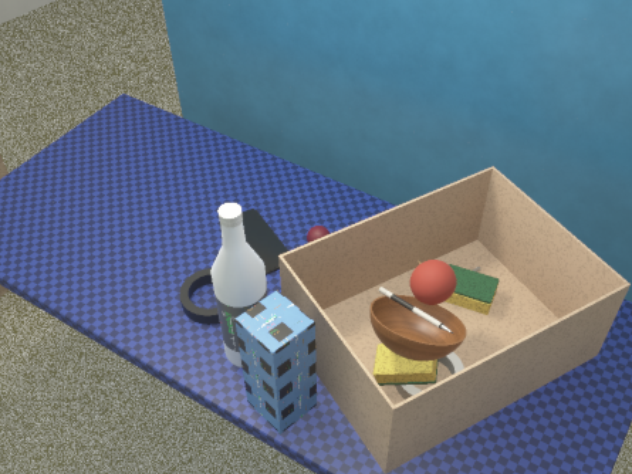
Input: Give me the direct distance from the box seen at [279, 359] to the bowl seen at [415, 329].
(A) 124.7 centimetres
(B) 43.2 centimetres
(C) 73.4 centimetres
(D) 25.4 centimetres
Output: D
Input: Need depth of the bottle seen at [236, 278] from the camera.
(A) 222.6 centimetres
(B) 335.2 centimetres
(C) 98.3 centimetres
(D) 147.9 centimetres
Output: C
Input: Calculate the distance from the sponge seen at [473, 290] to the bottle seen at [236, 278].
(A) 23.7 centimetres
(B) 7.7 centimetres
(C) 13.5 centimetres
(D) 41.4 centimetres
Output: D
Input: am i right that the box seen at [279, 359] is further from camera than the sponge seen at [473, 290]
(A) No
(B) Yes
Output: A
Input: If you stretched a string from the spot at pixel [276, 413] straight to the spot at pixel [387, 254], how long would it be?
(A) 70.4 centimetres
(B) 16.0 centimetres
(C) 33.6 centimetres
Output: C
